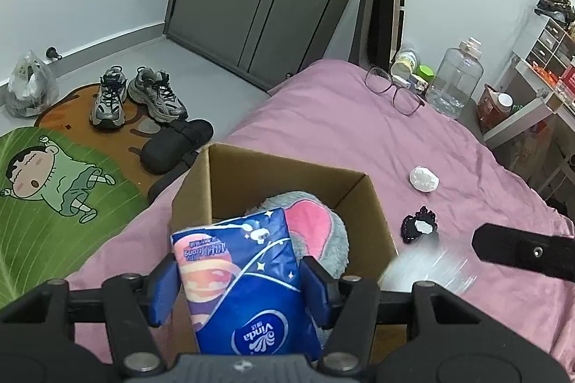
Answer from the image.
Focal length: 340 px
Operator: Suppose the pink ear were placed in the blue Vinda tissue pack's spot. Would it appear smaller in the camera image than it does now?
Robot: no
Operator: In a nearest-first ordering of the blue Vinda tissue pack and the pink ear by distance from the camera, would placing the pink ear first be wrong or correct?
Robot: wrong
